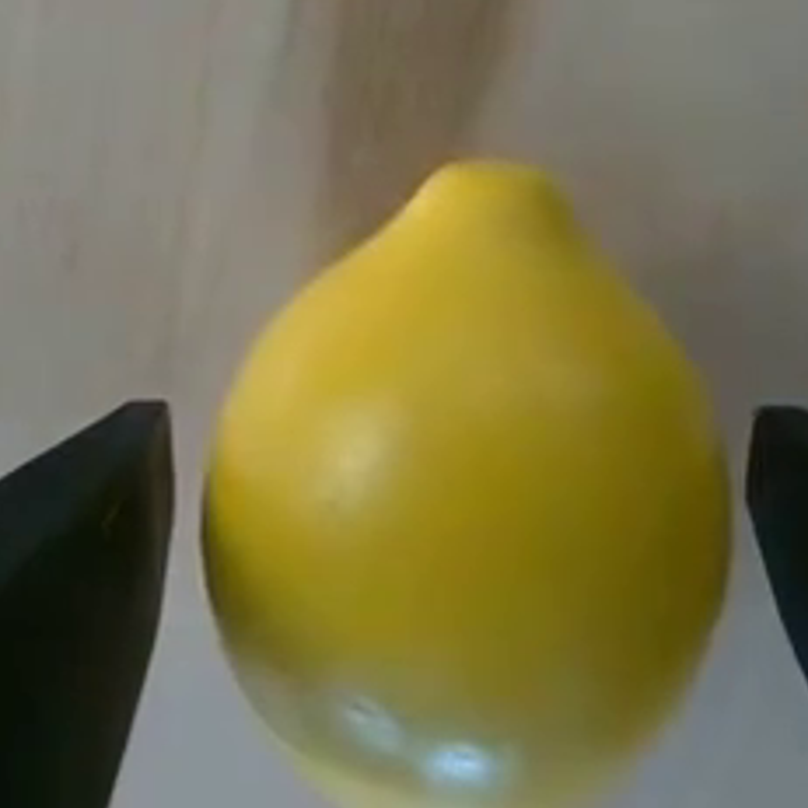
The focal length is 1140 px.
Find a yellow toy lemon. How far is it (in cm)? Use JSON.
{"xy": [470, 484], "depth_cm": 7.9}
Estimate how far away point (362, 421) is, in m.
0.082
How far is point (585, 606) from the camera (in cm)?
7.9
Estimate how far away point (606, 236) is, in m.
0.114
